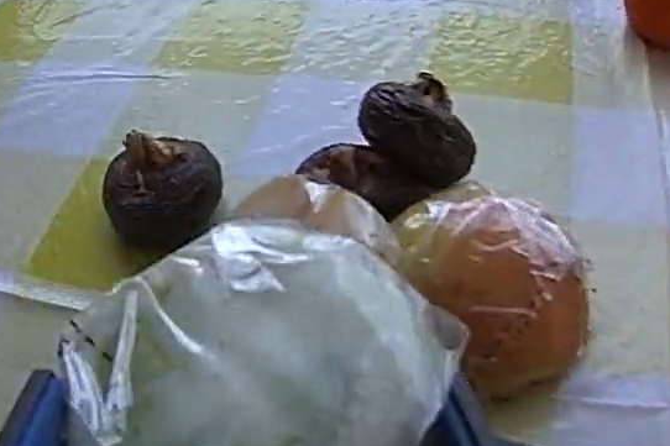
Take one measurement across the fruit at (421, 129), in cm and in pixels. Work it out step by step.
Actual size: about 2.5 cm
Edges: (381, 153), (453, 112)
Size in the image = sqrt((453 - 381)^2 + (153 - 112)^2) = 83 px
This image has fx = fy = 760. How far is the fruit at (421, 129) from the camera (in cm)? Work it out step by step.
Depth = focal length * actual size / size in the image = 760 * 2.5 / 83 = 22.9 cm
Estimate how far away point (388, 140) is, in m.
0.224
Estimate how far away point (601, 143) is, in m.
0.248
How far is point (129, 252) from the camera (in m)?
0.247
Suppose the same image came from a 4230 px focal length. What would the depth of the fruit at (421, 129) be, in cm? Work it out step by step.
Depth = focal length * actual size / size in the image = 4230 * 2.5 / 83 = 127.4 cm
